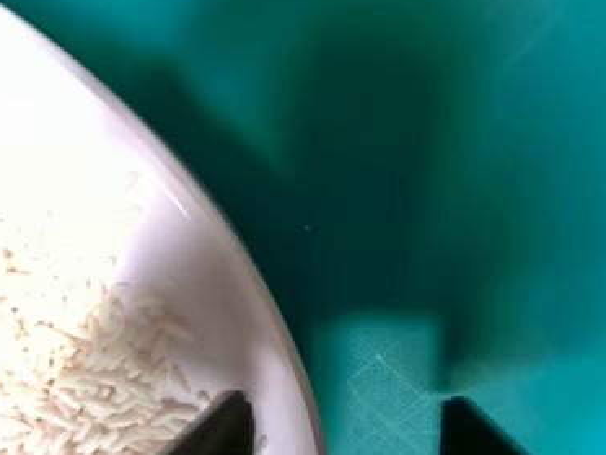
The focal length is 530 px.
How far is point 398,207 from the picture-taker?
94 millimetres

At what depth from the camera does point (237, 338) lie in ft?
0.325

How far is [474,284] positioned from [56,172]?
0.250 ft

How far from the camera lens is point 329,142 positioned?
0.092 metres

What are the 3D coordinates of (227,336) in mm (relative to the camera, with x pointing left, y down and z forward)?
(14, 20, 99)

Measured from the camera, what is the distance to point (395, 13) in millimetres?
84

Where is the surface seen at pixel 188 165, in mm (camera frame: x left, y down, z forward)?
(20, -11, 96)

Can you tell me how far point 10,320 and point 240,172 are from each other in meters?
0.052

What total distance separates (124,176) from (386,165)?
4.5cm

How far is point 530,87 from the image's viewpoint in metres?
0.084

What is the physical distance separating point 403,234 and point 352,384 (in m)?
0.033

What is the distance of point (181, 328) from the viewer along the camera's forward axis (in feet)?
0.326

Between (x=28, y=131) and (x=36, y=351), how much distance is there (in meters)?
0.042

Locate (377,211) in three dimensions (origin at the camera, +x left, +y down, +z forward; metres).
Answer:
(-0.013, -0.003, 0.095)

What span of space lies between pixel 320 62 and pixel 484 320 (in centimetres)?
5.6

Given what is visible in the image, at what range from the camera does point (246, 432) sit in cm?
8.9

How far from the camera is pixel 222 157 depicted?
9.5cm

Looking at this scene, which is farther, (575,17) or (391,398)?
(391,398)

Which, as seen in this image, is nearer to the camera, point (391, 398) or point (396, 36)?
point (396, 36)

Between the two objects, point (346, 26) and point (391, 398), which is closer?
point (346, 26)

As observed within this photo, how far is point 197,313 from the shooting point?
3.87 inches
